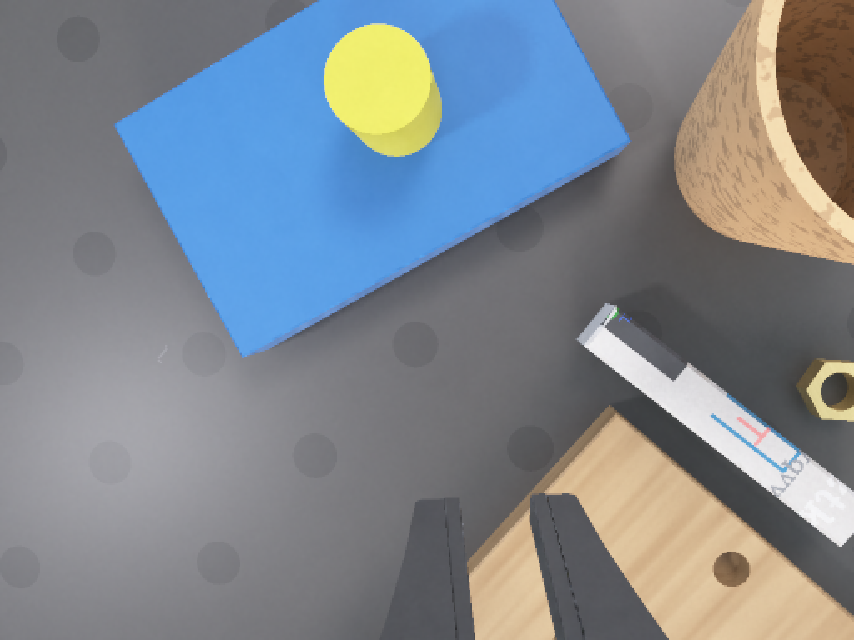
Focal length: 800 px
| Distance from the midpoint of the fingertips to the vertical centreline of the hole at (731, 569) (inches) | 2.4in |
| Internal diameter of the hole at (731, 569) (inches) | 0.3in |
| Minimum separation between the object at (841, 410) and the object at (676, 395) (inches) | 0.4in |
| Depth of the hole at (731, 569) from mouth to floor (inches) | 0.3in |
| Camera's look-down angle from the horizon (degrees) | 84° |
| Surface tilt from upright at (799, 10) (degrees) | 5° |
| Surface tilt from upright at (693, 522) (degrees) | 90° |
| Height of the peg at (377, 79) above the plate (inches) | 1.1in |
